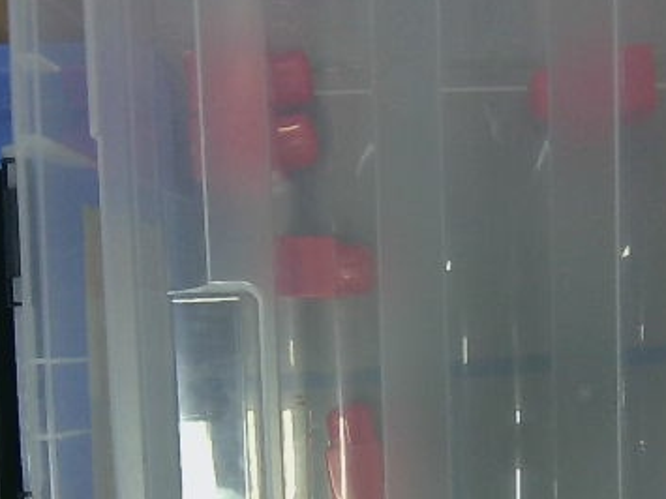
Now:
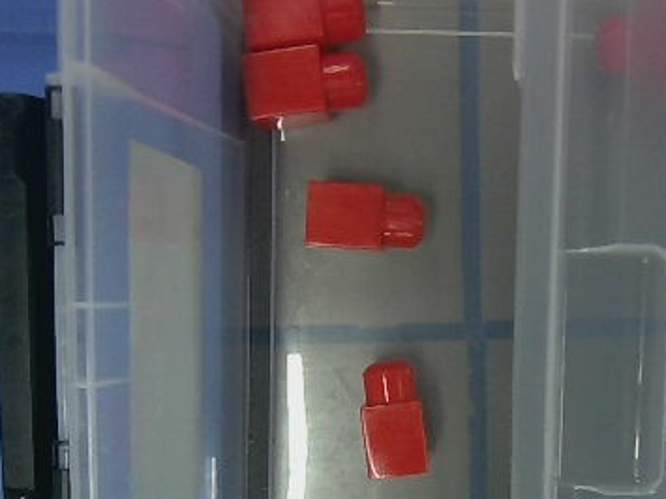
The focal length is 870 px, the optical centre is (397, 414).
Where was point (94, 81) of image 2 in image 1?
[46, 152]
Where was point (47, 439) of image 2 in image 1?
[14, 493]
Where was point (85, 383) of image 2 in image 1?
[46, 435]
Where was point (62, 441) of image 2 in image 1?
[27, 493]
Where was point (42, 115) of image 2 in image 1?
out of view
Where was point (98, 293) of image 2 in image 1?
[56, 349]
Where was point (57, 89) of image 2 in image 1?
[11, 160]
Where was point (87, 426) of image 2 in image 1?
[49, 477]
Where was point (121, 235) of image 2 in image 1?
[76, 294]
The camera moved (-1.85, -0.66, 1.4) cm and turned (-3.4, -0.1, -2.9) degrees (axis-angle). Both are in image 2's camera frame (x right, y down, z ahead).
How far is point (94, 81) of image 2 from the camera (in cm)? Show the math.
Same point in image 1: (46, 152)
Lens distortion: small
With the camera's turn undone = (46, 152) rotated by (3.4, 0.1, 2.9) degrees = (56, 77)
Shift in x = 56 − 94 = -38 px
Pixels from centre = 56 − 397 = -341 px
Depth = (focal length × move right − pixels from centre × move ahead) ÷ shift = (870 × (-1.85) − (-341) × 1.4) ÷ (-38) = (-1609.5 − (-477.4)) ÷ (-38) = -1132.1 ÷ (-38) = 29.8 cm
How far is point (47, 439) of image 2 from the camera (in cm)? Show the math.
Same point in image 1: (14, 493)
Lens distortion: small
With the camera's turn undone = (14, 493) rotated by (3.4, 0.1, 2.9) degrees = (15, 422)
Shift in x = 15 − 47 = -32 px
Pixels from centre = 15 − 397 = -382 px
Depth = (focal length × move right − pixels from centre × move ahead) ÷ shift = (870 × (-1.85) − (-382) × 1.4) ÷ (-32) = (-1609.5 − (-534.8)) ÷ (-32) = -1074.7 ÷ (-32) = 33.6 cm
